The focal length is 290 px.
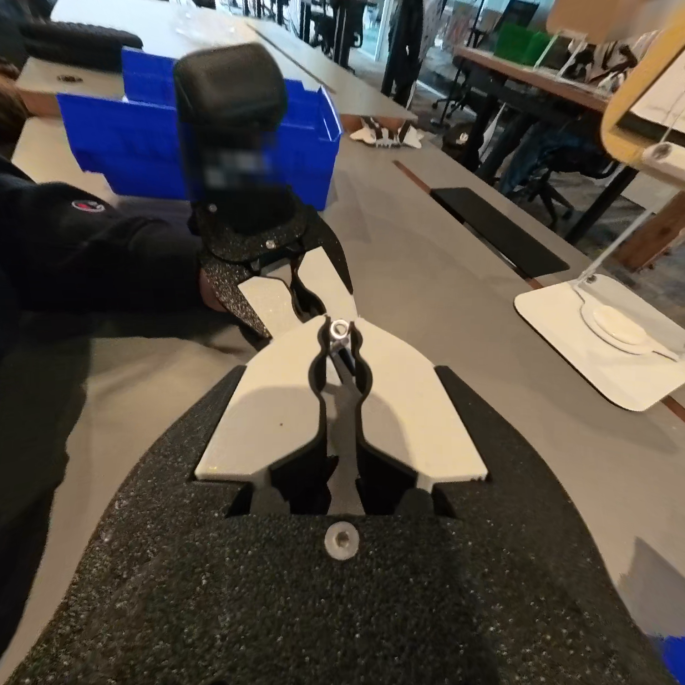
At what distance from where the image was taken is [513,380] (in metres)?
0.284

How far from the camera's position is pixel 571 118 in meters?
1.316

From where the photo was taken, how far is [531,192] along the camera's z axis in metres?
2.191

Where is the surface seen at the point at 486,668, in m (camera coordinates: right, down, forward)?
(0.018, 0.041, 0.036)

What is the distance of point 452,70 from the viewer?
4.160 metres

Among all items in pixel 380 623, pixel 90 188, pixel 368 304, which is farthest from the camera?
pixel 90 188

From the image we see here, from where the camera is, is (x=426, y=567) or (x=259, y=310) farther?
(x=259, y=310)

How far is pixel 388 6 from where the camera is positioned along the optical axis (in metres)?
4.702

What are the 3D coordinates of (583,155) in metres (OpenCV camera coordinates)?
(1.496, -1.163, 1.787)

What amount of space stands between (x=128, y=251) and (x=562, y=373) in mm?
419

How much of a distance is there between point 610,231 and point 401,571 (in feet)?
10.468

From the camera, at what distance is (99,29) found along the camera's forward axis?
20.74 inches

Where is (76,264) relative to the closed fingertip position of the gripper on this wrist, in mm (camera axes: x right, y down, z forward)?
(-203, -49, 77)

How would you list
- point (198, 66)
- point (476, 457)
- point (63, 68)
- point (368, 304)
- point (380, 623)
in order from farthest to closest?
1. point (63, 68)
2. point (368, 304)
3. point (198, 66)
4. point (476, 457)
5. point (380, 623)

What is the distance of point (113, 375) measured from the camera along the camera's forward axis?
21.9cm

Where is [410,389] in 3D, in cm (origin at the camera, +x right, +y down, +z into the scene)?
(2.0, 1.4, 8.5)

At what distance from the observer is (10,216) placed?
8.22 inches

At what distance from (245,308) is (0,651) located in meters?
0.195

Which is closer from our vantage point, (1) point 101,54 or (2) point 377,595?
(2) point 377,595

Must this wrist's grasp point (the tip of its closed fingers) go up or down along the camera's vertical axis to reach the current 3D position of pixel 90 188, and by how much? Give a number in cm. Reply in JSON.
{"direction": "up", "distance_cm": 18.1}

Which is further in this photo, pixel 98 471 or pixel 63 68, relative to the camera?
pixel 63 68

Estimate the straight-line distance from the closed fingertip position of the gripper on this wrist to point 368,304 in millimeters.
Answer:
179

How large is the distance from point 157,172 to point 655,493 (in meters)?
0.587

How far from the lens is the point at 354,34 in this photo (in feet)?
10.865

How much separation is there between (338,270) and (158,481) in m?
0.166

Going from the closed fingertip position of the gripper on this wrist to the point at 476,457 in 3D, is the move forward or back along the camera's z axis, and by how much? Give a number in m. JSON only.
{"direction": "back", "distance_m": 0.077}

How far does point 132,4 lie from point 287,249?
1.483 meters
